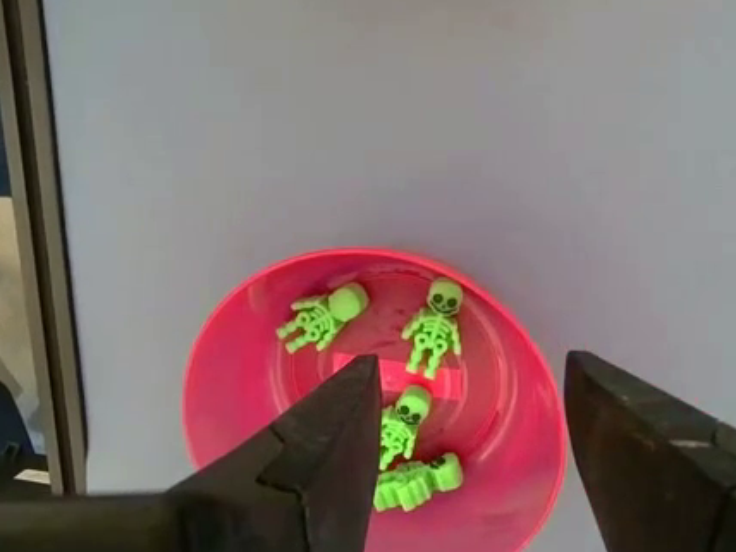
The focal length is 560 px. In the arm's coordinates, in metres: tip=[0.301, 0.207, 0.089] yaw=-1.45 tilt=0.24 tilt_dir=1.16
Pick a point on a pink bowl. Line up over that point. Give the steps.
Pink bowl: at (239, 353)
Going straight down, the gripper lands at: (500, 285)
Error right in the picture ≈ -0.086 m
Error up in the picture ≈ -0.022 m
Picture right, in the arm's axes = (cos(yaw), sin(yaw)) = (cos(-1.45), sin(-1.45)) = (0.121, -0.993)
Picture up, in the arm's axes = (-sin(yaw), cos(yaw)) = (0.993, 0.121)
Move = error right × picture right + error up × picture up = -0.086 × (0.121, -0.993) + (-0.022) × (0.993, 0.121) = (-0.032, 0.083) m
Target = tip + move = (0.301, 0.207) + (-0.032, 0.083) = (0.269, 0.290) m
Length of the move = √((-0.032)² + 0.083²) = 0.089 m
Already lined up (within 0.02 m)? 0.089 ≥ 0.02, so no
